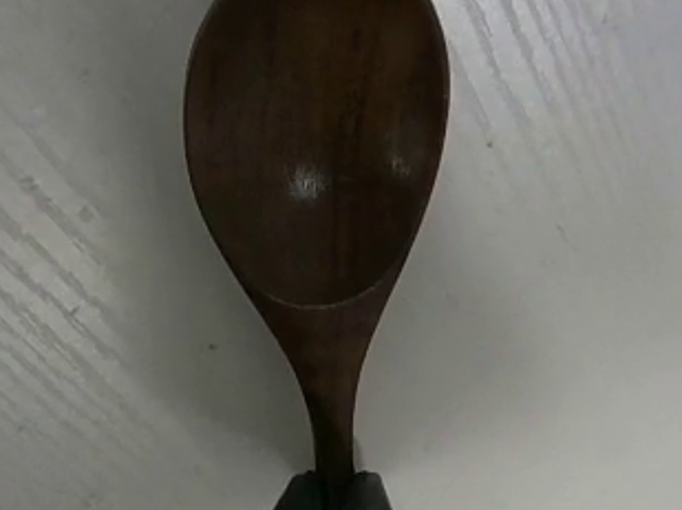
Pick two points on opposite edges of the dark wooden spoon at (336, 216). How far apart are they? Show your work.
Physical size ≈ 2.9 cm
Endpoints: (192, 180), (414, 236)
Size in the image = √((414 − 192)² + (236 − 180)²) = 229 px
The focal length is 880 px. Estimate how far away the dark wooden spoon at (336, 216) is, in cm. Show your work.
Depth = focal length × physical size ÷ size in the image = 880 × 2.9 ÷ 229 = 11.1 cm
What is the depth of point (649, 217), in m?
0.132
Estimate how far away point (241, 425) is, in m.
0.142
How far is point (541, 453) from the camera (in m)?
0.158
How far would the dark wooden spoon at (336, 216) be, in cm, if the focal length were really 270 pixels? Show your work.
Depth = focal length × physical size ÷ size in the image = 270 × 2.9 ÷ 229 = 3.4 cm
